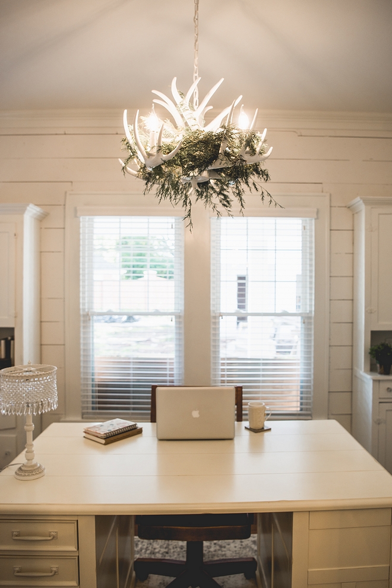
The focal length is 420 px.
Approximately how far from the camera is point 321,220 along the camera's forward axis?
349 centimetres

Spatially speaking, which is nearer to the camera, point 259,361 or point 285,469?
point 285,469

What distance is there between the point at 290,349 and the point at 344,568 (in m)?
2.03

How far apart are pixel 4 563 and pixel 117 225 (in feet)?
8.05

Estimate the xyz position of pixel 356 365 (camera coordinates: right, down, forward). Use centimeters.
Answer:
(131, 59, 346)

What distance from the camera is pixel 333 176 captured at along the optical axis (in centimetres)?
351

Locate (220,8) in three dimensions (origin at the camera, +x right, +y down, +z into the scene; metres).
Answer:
(0.12, -1.46, 2.16)

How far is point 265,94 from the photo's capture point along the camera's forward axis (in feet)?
10.3

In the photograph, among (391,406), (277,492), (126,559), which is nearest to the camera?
(277,492)

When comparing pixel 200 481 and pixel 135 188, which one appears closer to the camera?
pixel 200 481

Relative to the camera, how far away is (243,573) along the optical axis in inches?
91.3

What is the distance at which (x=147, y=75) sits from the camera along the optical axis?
287 cm

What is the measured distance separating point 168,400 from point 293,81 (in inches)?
91.2

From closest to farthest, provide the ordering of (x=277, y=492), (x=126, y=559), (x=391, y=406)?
(x=277, y=492) → (x=126, y=559) → (x=391, y=406)

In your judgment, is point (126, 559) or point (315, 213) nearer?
point (126, 559)

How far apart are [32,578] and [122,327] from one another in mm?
2083

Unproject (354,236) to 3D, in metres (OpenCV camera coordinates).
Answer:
(1.31, -0.47, 3.49)

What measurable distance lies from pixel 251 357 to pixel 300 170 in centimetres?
159

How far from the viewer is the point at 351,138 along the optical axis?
3.52 m

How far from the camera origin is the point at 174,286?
351cm

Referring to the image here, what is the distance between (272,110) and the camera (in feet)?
11.2

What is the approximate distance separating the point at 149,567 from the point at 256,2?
2.96 metres

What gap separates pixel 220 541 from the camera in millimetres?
2643
